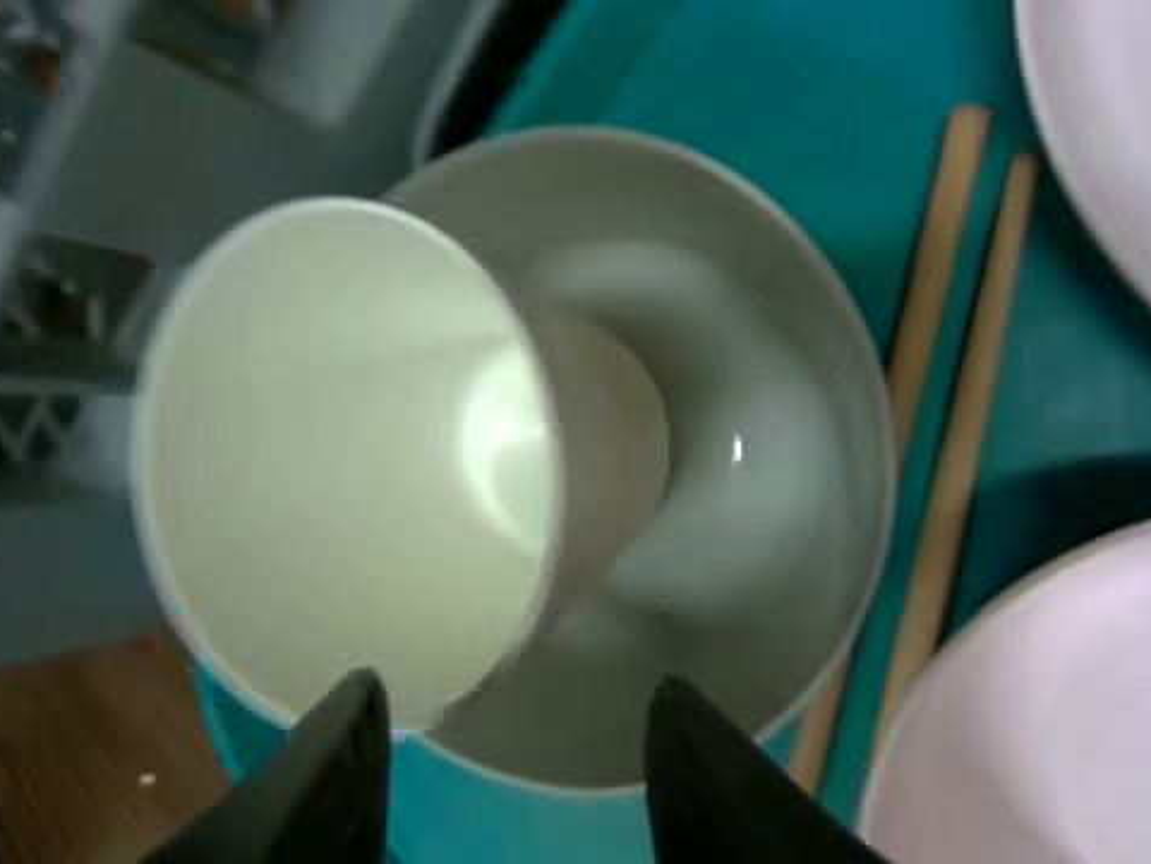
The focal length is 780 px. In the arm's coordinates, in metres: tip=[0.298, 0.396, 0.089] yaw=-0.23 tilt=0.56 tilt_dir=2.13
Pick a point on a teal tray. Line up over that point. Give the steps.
Teal tray: pixel (811, 92)
Spot straight below the gripper: (673, 567)
Gap right in the image ≈ 0.027 m
Gap up in the image ≈ 0.102 m
Image right, in the arm's axes = (cos(yaw), sin(yaw)) = (cos(-0.23), sin(-0.23)) = (0.974, -0.228)
Image up, in the arm's axes = (-sin(yaw), cos(yaw)) = (0.228, 0.974)
Move = gap right × image right + gap up × image up = 0.027 × (0.974, -0.228) + 0.102 × (0.228, 0.974) = (0.050, 0.093) m
Goal = tip + move = (0.298, 0.396) + (0.050, 0.093) = (0.348, 0.489) m
Length of the move = √(0.050² + 0.093²) = 0.106 m
Lined up before moving (within 0.02 m)? 0.106 ≥ 0.02, so no
